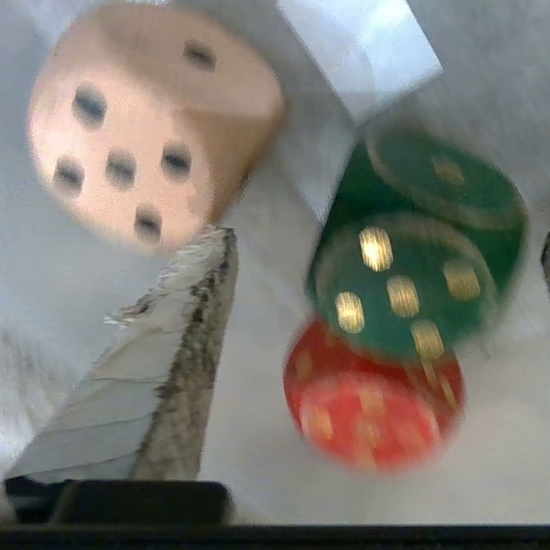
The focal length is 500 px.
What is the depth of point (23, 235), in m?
0.198
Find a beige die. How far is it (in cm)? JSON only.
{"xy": [155, 108], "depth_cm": 11.3}
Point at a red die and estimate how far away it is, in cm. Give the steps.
Pixel: (376, 409)
Edge pixels: (284, 379), (454, 426)
Size in pixels = √((454 − 284)² + (426 − 379)²) = 176 px
Real size ≈ 5.7 cm
Distance from the camera = focal length × real size / size in pixels = 500 × 5.7 / 176 = 16.2 cm
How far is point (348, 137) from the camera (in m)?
0.157
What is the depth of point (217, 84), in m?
0.126
